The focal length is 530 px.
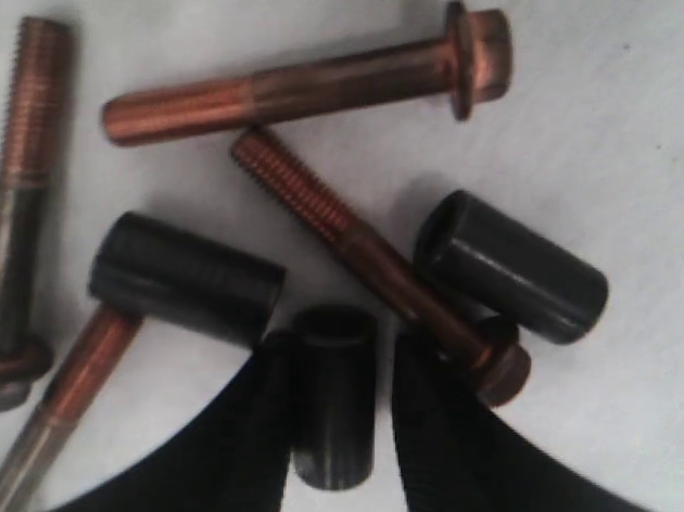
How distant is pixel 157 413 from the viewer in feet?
0.422

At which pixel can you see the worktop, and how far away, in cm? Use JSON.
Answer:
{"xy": [644, 157], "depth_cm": 10.5}

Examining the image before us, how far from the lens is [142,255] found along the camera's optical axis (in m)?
0.099

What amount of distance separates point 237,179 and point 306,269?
0.024 m

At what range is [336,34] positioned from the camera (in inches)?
4.20

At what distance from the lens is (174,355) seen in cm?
12.5

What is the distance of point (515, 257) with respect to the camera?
3.96 inches

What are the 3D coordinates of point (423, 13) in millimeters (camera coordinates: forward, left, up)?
(105, -16, 48)

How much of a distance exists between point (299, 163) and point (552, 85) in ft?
0.170

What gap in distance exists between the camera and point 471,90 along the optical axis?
0.090 metres

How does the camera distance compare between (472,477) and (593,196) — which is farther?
(593,196)

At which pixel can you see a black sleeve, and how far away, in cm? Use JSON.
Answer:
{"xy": [331, 430], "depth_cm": 10.6}

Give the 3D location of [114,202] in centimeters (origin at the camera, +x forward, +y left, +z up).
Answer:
(11.3, 4.8, 1.1)

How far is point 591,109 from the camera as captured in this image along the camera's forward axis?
0.342 ft

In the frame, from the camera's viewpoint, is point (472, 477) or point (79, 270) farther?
point (79, 270)

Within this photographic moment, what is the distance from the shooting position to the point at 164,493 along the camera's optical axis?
63mm

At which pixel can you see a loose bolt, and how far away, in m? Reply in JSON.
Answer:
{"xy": [372, 256], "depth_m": 0.104}

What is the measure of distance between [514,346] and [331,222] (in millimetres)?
42

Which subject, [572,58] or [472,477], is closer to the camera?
[472,477]
